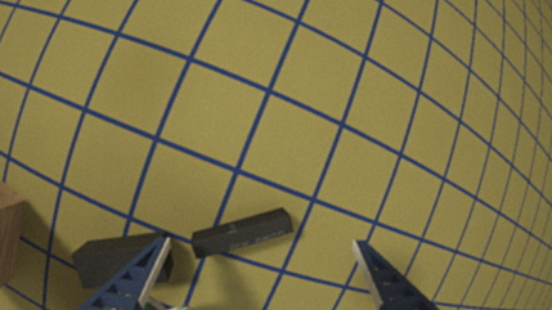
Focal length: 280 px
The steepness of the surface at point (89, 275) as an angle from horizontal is 0°.
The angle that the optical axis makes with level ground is 78°.
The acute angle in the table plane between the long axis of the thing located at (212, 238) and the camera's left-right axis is 14°.
